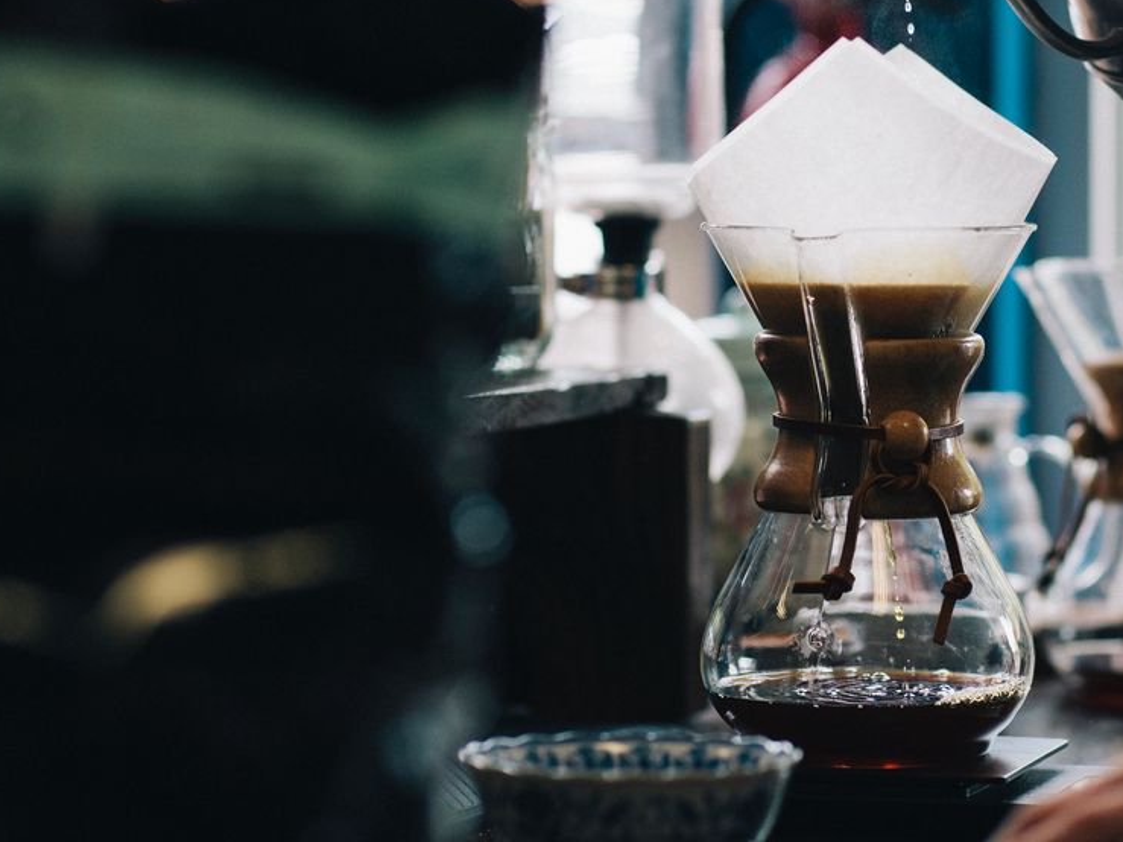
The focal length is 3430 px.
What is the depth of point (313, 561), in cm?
98.4
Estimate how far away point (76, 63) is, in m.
0.956
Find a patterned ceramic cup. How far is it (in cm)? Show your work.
Position in the image: (631, 786)
Edges: (476, 781), (783, 786)
Span in pixels = sqrt((783 - 476)^2 + (786 - 781)^2) = 307 px
Actual span ≈ 10.3 cm
Distance = focal length * actual span / span in pixels = 3430 * 10.3 / 307 = 115.1 cm
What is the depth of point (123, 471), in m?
0.959
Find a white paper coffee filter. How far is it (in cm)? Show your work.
Position in the image: (873, 154)
Edges: (698, 161), (1052, 154)
Span in pixels = sqrt((1052 - 698)^2 + (161 - 154)^2) = 354 px
Actual span ≈ 14.6 cm
Distance = focal length * actual span / span in pixels = 3430 * 14.6 / 354 = 141.5 cm
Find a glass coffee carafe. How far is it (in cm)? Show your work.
Position in the image: (866, 503)
Edges: (866, 231), (871, 765)
Span in pixels = sqrt((871 - 866)^2 + (765 - 231)^2) = 534 px
Actual span ≈ 21.9 cm
Distance = focal length * actual span / span in pixels = 3430 * 21.9 / 534 = 140.7 cm
